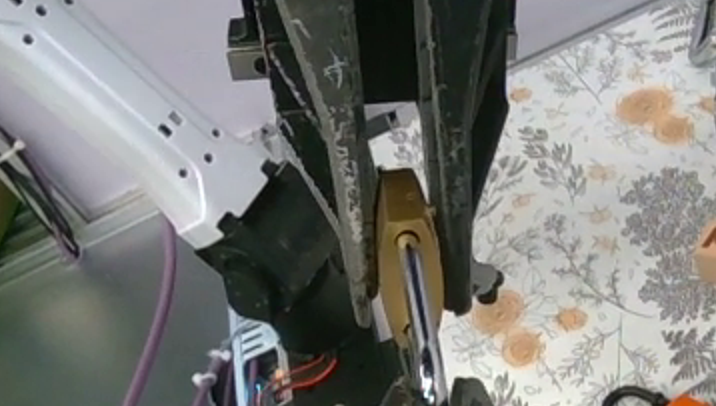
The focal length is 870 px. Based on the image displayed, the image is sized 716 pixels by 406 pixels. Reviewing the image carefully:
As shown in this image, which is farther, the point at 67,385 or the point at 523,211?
the point at 67,385

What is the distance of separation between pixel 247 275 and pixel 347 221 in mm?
373

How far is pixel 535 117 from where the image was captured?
0.74 metres

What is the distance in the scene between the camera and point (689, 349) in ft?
1.69

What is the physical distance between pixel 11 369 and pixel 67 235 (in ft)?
0.48

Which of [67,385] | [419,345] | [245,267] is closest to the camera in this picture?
[419,345]

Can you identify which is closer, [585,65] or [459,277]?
[459,277]

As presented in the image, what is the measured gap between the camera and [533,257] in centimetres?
62.6

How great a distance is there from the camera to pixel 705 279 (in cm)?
54.4

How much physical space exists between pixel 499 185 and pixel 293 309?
0.669 feet

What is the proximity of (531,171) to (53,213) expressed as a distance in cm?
47.7

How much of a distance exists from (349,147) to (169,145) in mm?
356

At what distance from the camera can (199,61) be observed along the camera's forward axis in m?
0.85

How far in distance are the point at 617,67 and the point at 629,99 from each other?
4.9 centimetres

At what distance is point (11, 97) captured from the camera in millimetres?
830

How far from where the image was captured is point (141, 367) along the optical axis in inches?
27.94

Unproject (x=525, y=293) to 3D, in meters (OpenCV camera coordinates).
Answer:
(0.119, 0.064, 0.605)

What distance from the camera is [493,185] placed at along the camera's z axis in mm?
698

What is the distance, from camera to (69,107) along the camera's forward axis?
1.681 feet

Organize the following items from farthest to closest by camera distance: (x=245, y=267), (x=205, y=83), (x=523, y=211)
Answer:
(x=205, y=83) > (x=523, y=211) > (x=245, y=267)

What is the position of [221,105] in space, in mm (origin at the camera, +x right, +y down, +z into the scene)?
(-132, -94, 882)

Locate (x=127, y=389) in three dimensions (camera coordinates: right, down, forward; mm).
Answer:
(-186, 152, 714)

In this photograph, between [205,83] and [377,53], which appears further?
[205,83]
